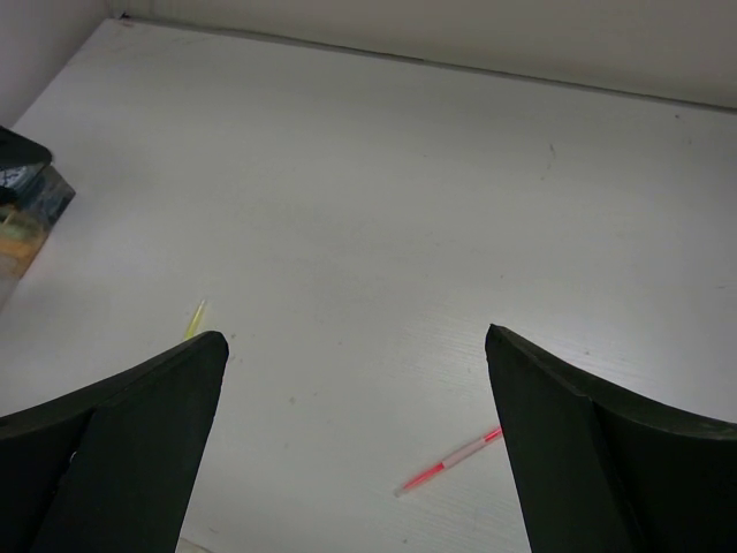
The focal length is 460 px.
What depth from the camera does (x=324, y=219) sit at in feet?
1.941

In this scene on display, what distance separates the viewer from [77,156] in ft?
2.262

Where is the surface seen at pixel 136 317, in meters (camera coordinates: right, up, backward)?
(-0.288, -0.046, -0.557)

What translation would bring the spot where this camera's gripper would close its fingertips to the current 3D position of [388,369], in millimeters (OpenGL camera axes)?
(25, -78, -348)

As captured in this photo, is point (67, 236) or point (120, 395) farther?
point (67, 236)

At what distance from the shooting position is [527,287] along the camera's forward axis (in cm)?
52.2

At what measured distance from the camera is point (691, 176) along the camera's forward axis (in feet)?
1.847

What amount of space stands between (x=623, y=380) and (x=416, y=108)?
0.447 m

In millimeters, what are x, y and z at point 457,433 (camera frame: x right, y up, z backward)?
(88, -156, -461)

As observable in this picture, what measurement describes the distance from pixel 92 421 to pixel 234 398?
44.0 centimetres

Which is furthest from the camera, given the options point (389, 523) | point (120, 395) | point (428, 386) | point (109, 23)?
point (109, 23)

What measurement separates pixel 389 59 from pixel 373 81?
0.056 metres

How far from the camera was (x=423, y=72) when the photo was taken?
692mm

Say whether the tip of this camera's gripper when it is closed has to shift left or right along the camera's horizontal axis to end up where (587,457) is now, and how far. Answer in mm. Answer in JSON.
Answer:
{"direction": "right", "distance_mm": 41}

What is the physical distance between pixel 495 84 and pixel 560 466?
67.8cm

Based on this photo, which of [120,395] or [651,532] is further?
[120,395]

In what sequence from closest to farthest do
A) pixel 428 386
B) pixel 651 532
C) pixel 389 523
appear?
pixel 651 532
pixel 389 523
pixel 428 386

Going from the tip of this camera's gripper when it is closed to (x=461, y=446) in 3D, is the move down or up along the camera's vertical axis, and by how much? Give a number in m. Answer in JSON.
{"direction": "down", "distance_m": 0.148}

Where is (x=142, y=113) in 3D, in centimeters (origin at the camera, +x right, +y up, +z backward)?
(-36.3, 26.4, -71.6)

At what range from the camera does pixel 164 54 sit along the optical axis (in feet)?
2.545

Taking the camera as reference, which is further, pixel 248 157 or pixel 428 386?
pixel 248 157

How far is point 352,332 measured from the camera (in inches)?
20.45

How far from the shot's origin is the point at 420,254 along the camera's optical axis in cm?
55.5

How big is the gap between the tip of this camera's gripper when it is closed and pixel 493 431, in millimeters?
360

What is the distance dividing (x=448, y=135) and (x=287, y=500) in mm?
496

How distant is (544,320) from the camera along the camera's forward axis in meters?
0.503

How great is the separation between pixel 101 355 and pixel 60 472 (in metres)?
0.539
